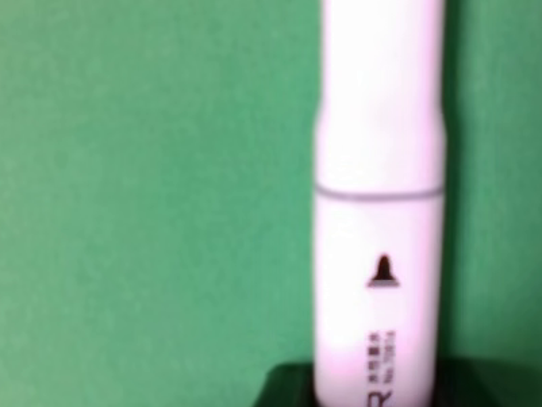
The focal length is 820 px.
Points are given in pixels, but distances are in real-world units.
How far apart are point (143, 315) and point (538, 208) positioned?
0.060 m

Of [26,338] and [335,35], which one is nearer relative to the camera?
[335,35]

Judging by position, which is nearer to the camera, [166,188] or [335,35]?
[335,35]

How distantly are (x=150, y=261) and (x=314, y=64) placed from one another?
0.037 m

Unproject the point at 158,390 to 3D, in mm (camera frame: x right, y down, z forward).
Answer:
(-17, 29, 127)

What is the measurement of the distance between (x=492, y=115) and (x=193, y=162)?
0.042 m

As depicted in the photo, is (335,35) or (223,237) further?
(223,237)

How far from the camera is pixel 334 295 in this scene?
10.1cm

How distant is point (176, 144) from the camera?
0.380ft

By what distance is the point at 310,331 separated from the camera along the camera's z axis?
123 millimetres

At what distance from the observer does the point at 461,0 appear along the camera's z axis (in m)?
0.107

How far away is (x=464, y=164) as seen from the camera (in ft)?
0.372

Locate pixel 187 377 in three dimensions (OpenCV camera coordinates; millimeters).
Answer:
(-13, 27, 127)

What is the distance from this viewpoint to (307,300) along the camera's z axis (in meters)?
0.121

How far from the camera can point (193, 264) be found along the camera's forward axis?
121mm

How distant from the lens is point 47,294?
0.401 ft

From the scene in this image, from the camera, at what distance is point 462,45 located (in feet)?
0.356

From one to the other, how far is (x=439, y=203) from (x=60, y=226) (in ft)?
0.178

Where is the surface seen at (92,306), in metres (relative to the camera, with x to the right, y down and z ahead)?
(-0.026, 0.015, 0.123)

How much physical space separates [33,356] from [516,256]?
73 mm
